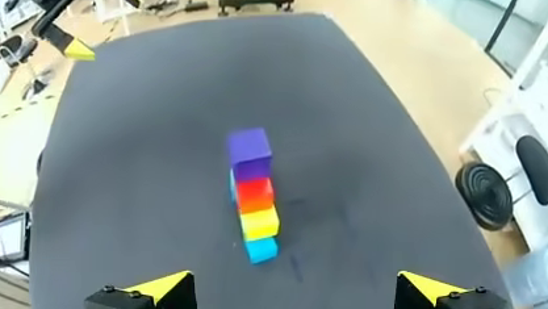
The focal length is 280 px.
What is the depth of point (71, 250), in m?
0.264
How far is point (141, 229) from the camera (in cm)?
30.4
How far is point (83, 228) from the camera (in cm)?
28.4
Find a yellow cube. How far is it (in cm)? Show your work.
Location: (260, 224)
Endpoints: (242, 229), (277, 220)
Apparent size = sqrt((277 - 242)**2 + (229 - 220)**2) = 36 px
Real size ~ 3.3 cm
Depth = focal length * real size / apparent size = 280 * 3.3 / 36 = 25.7 cm
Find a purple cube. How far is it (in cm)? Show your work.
Location: (249, 145)
Endpoints: (230, 157), (271, 151)
Apparent size = sqrt((271 - 230)**2 + (157 - 151)**2) = 41 px
Real size ~ 3.4 cm
Depth = focal length * real size / apparent size = 280 * 3.4 / 41 = 23.2 cm
